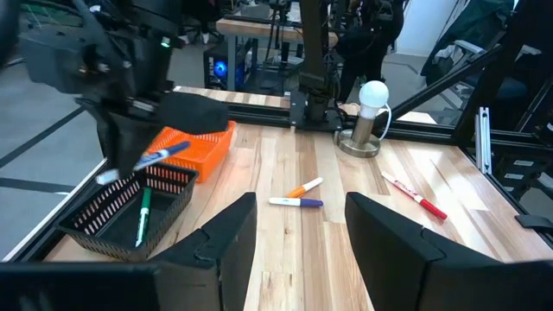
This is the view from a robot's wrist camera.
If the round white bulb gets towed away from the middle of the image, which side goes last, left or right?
left
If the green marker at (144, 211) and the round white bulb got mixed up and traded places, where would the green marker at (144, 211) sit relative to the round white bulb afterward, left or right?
right
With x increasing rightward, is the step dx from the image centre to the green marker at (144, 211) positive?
no
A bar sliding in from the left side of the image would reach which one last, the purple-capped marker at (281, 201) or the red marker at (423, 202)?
the red marker
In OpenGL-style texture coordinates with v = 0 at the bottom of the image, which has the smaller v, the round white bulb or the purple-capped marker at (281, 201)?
the purple-capped marker
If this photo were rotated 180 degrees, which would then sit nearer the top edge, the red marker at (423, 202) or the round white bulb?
the red marker
